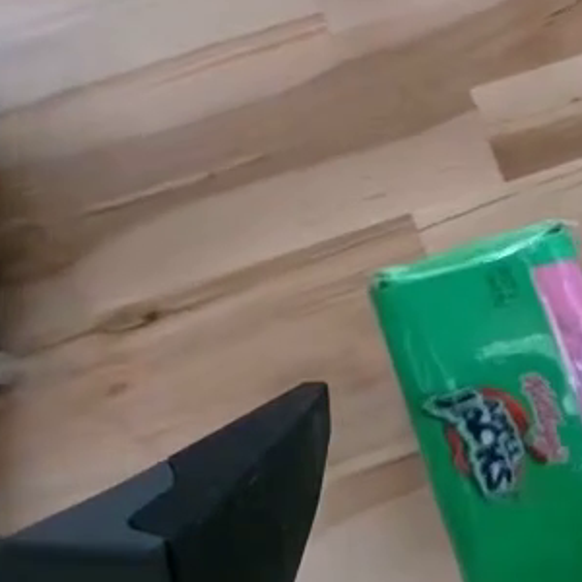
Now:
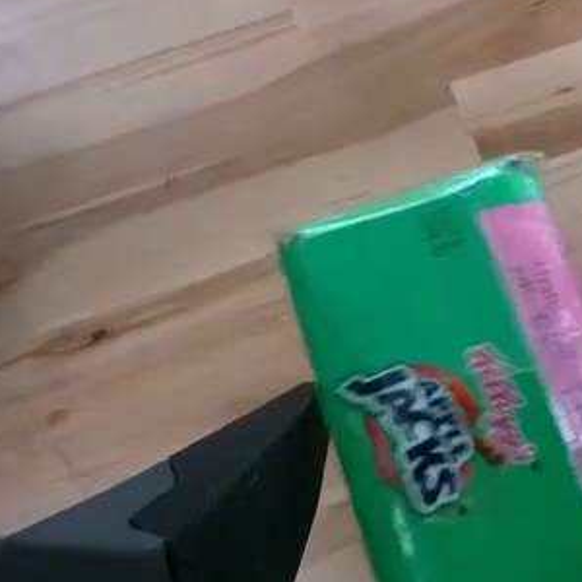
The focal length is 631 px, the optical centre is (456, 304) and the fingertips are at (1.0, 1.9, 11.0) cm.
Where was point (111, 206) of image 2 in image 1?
[158, 197]
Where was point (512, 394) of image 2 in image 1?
[554, 410]
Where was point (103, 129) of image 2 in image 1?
[147, 122]
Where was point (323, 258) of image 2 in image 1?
[410, 303]
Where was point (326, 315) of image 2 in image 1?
[413, 348]
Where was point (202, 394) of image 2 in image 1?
[249, 372]
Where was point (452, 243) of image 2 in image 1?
[511, 295]
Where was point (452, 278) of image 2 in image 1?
[510, 322]
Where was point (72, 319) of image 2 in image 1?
[128, 300]
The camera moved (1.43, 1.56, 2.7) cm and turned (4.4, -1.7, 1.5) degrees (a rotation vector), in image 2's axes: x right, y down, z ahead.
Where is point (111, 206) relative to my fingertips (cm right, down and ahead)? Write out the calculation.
Same point in image 1: (158, 197)
Lens distortion: small
With the camera's turn undone = (158, 197) rotated by (-4.4, 1.7, -1.5) degrees = (181, 255)
Parallax in x = 181 - 111 = 70 px
Pixels from centre = 181 - 456 = -275 px
Depth = (focal length × move right - pixels from centre × move ahead) / parallax = (631 × 1.43 - (-275) × 2.7) / 70 = (902.33 - (-742.5)) / 70 = 1644.83 / 70 = 23.5 cm
Right of the camera = (x - centre x) × depth / focal length = (111 - 456) × 23.5 / 631 = -12.8 cm
Down from the camera = (y - centre y) × depth / focal length = (206 - 304) × 23.5 / 631 = -3.6 cm
From the fingertips = (right, down, depth) - fingertips = (-12.8, -3.6, 23.5) - (1.0, 1.9, 11.0) = (-13.8, -5.5, 12.5) cm
If I closed now, would that point be between the fingertips? no
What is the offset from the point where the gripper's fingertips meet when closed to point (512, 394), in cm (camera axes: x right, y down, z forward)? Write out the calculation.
Same point in image 1: (554, 410)
Lens distortion: small
With the camera's turn undone = (554, 410) rotated by (-4.4, 1.7, -1.5) degrees = (578, 458)
Parallax in x = 578 - 512 = 66 px
Pixels from centre = 578 - 456 = 122 px
Depth = (focal length × move right - pixels from centre × move ahead) / parallax = (631 × 1.43 - 122 × 2.7) / 66 = (902.33 - 329.4) / 66 = 572.93 / 66 = 8.7 cm
Right of the camera = (x - centre x) × depth / focal length = (512 - 456) × 8.7 / 631 = 0.8 cm
Down from the camera = (y - centre y) × depth / focal length = (394 - 304) × 8.7 / 631 = 1.2 cm
From the fingertips = (right, down, depth) - fingertips = (0.8, 1.2, 8.7) - (1.0, 1.9, 11.0) = (-0.2, -0.7, -2.3) cm
If I closed now, would that point be between the fingertips? maybe
